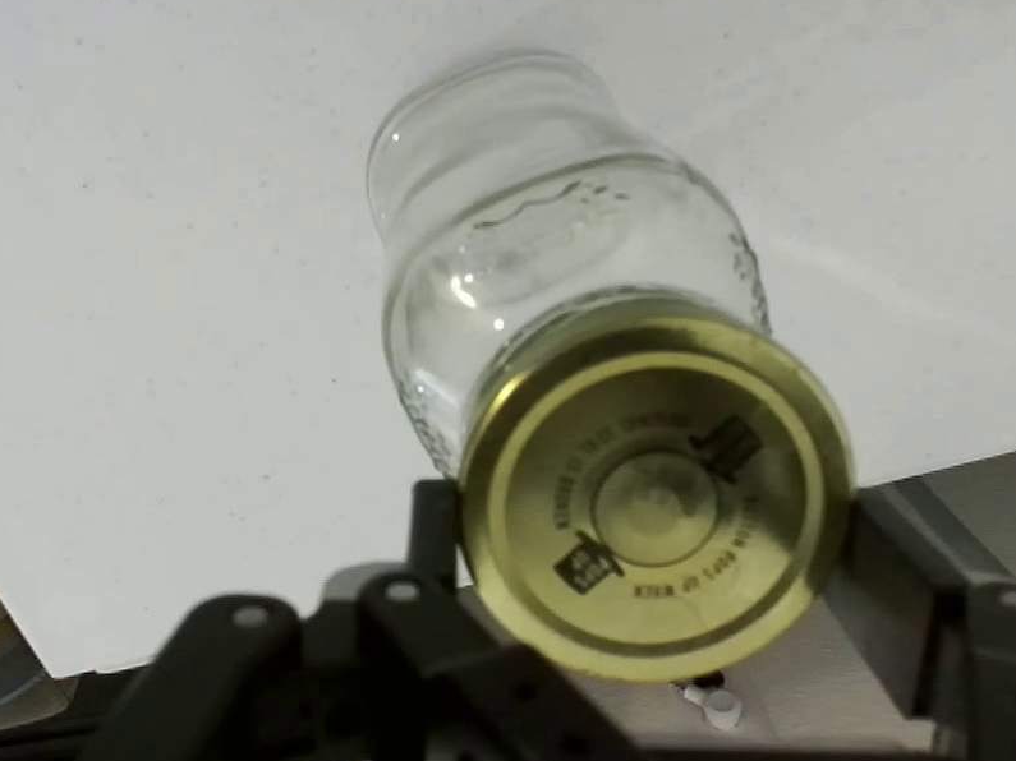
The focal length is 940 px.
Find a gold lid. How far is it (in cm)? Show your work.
Position in the image: (656, 465)
Opposite edges: (473, 432), (837, 554)
Size in the image = √((837 - 473)² + (554 - 432)²) = 384 px
Actual size ≈ 6.3 cm
Depth = focal length · actual size / size in the image = 940 · 6.3 / 384 = 15.4 cm
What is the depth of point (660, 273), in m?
0.17
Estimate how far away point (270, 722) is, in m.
0.11
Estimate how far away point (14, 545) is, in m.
0.37
